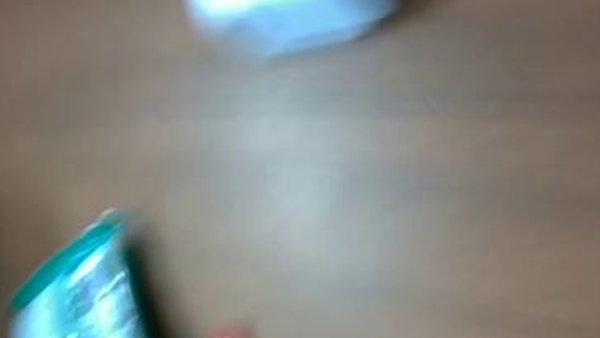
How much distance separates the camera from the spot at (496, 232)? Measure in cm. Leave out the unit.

26.8

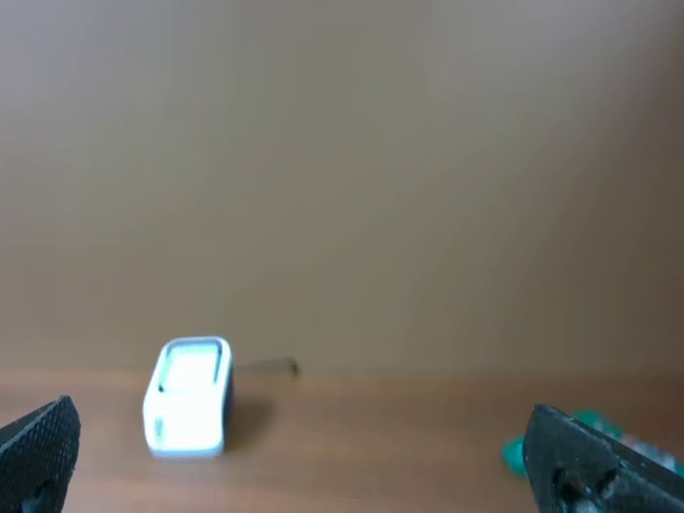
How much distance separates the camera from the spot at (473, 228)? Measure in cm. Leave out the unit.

61.9

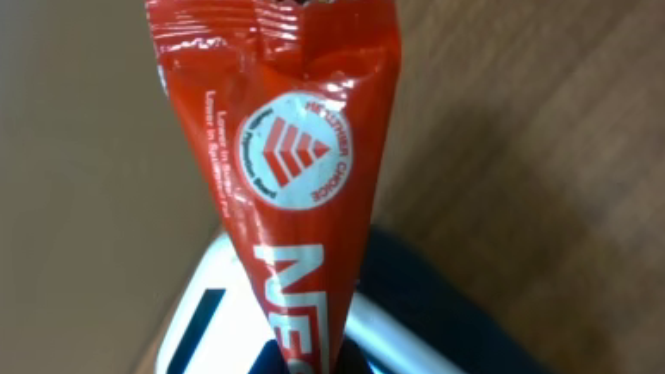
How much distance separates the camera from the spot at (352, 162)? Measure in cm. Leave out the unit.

7.2

